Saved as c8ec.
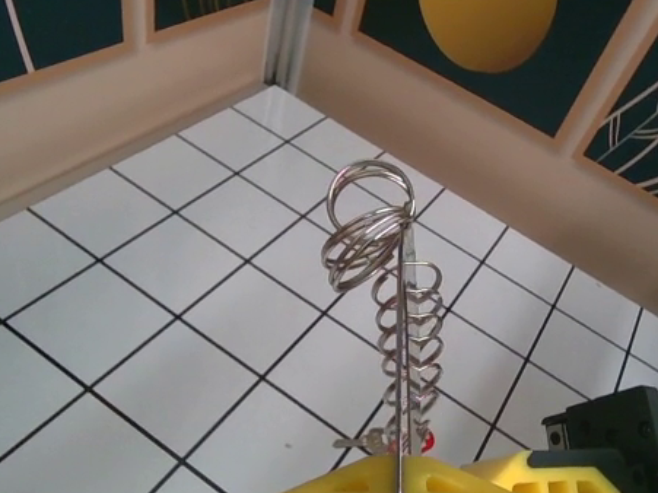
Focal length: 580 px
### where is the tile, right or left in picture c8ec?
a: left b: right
a: left

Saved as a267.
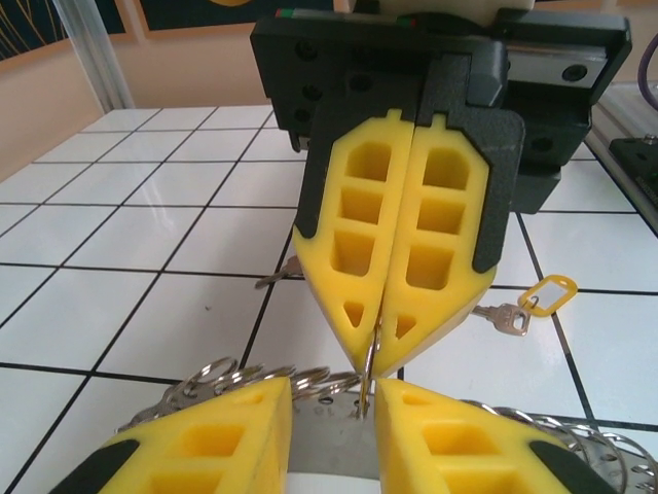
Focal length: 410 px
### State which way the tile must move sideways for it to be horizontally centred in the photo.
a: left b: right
b: right

